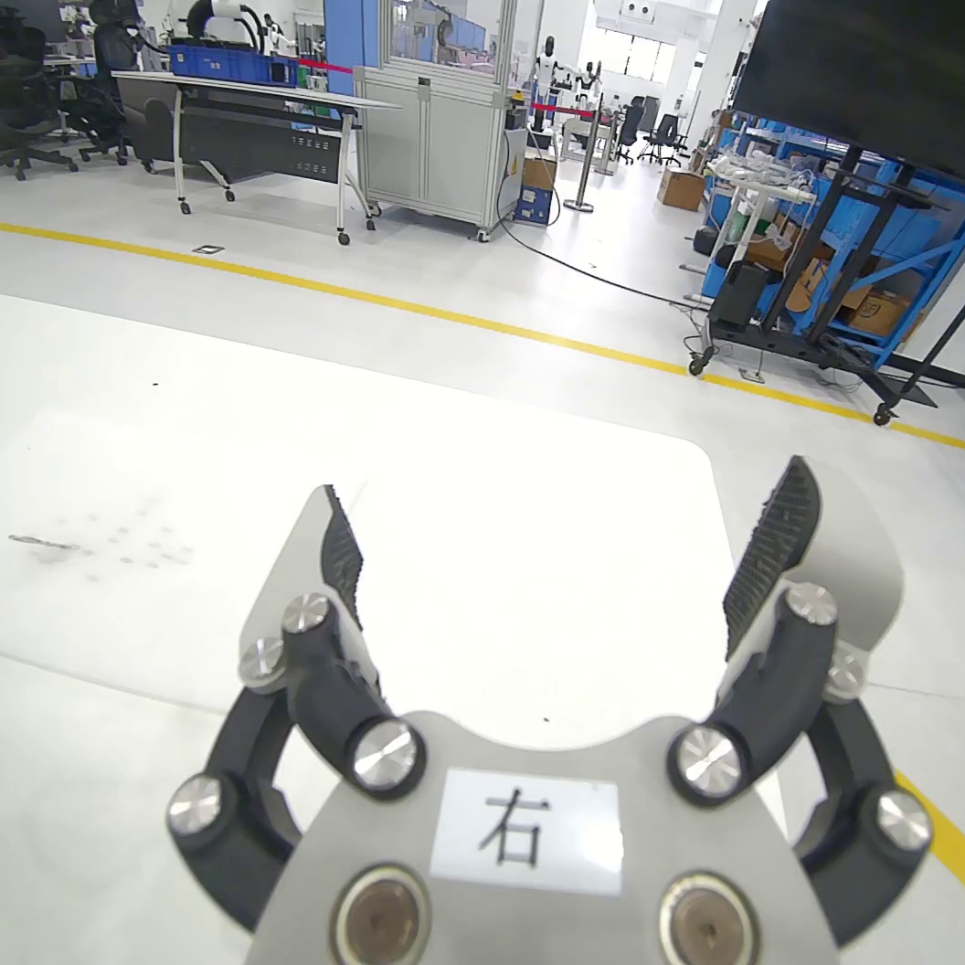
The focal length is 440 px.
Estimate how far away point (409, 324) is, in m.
1.963
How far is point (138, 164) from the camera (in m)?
3.019
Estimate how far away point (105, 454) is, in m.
0.342
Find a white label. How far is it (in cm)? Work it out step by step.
Location: (507, 829)
Endpoints: (438, 823), (622, 839)
Span in the image = √((622 - 438)² + (839 - 823)²) = 185 px
Real span ≈ 2.2 cm
Distance = focal length · real span / span in the image = 440 · 2.2 / 185 = 5.2 cm
